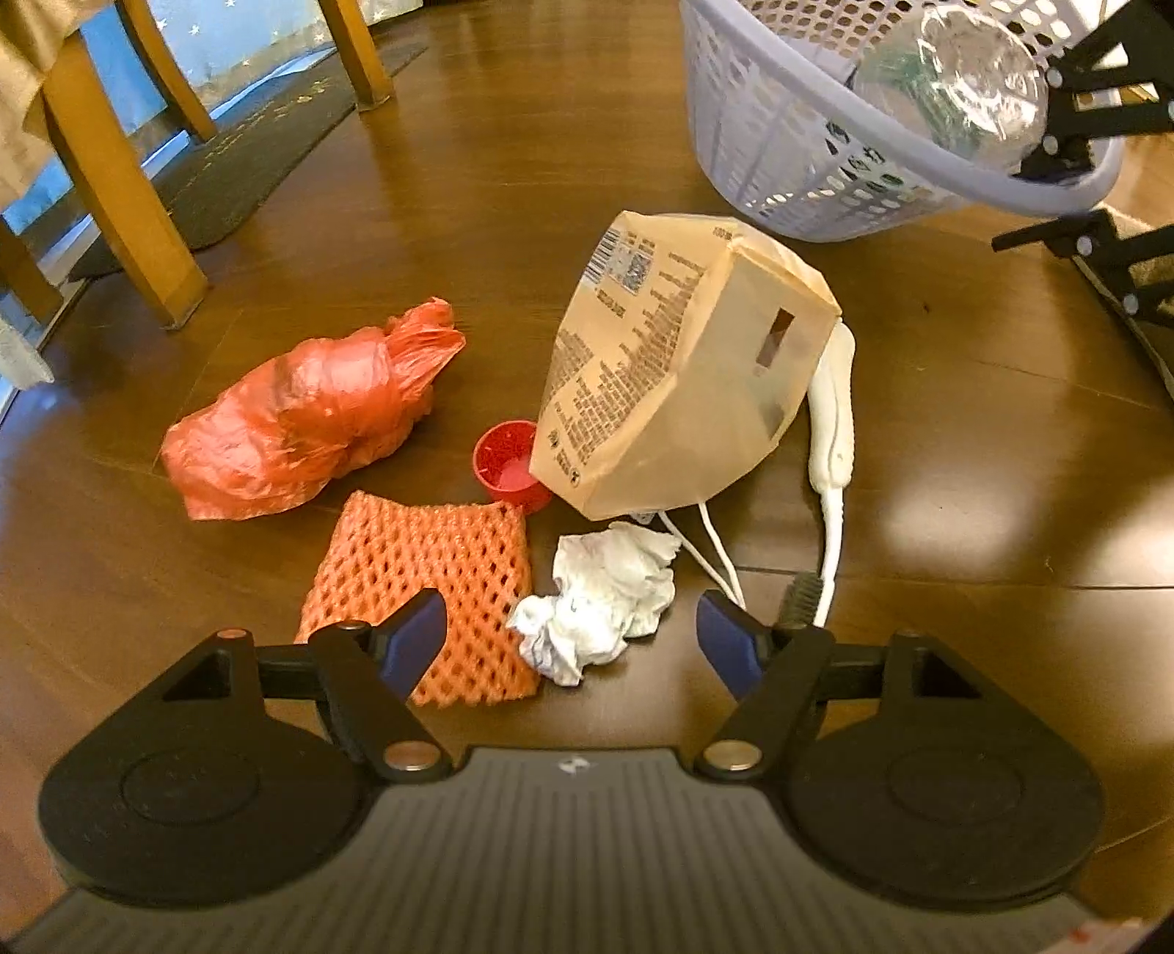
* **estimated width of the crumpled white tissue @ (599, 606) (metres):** 0.05
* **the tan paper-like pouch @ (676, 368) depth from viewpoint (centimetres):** 15
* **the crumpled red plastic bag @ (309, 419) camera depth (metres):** 0.21
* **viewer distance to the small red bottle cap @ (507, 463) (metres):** 0.25
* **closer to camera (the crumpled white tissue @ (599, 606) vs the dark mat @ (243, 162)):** crumpled white tissue
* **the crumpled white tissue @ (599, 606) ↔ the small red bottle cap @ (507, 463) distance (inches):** 3
